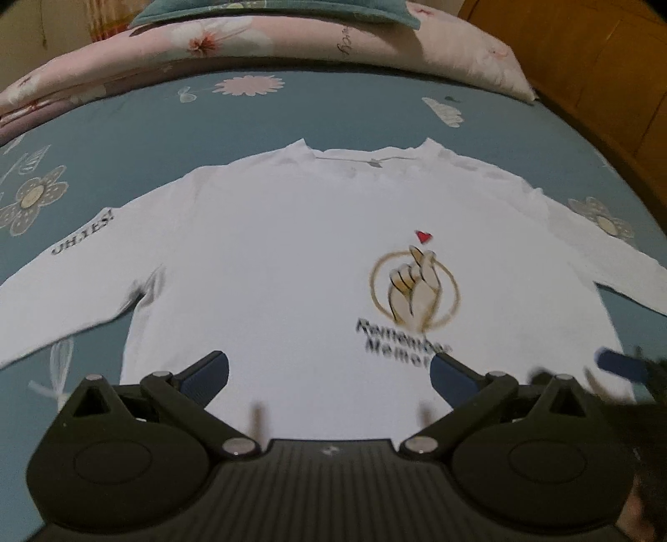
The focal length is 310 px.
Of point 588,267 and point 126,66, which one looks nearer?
point 588,267

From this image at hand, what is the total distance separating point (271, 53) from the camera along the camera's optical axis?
0.56m

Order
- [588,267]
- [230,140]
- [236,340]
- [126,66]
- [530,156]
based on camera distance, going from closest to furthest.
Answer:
[236,340], [588,267], [230,140], [530,156], [126,66]

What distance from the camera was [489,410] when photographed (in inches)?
2.87

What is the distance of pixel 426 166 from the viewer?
13.91 inches

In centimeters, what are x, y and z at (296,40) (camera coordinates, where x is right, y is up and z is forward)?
(-7.5, 54.0, 53.8)

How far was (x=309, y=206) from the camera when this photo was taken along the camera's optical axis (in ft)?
0.98

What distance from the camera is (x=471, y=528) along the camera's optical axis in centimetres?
3.5

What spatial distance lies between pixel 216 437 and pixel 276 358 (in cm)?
14.6

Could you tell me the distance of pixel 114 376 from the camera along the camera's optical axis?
0.19 meters

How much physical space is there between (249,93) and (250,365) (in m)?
0.52

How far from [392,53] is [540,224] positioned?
54.5 cm

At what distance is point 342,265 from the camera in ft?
0.85

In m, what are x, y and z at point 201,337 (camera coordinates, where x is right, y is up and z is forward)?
(-0.095, -0.041, 0.213)

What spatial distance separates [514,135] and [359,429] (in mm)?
603

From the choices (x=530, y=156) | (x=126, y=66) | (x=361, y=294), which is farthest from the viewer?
(x=126, y=66)

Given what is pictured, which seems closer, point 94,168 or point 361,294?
point 361,294

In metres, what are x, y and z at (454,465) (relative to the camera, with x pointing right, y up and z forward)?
(0.026, -0.038, 0.053)

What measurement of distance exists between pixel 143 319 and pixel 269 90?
19.52 inches

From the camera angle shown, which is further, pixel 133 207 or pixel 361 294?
pixel 133 207

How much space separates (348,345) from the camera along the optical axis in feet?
0.72

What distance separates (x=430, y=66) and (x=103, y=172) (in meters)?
0.74

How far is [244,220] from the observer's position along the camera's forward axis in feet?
0.94
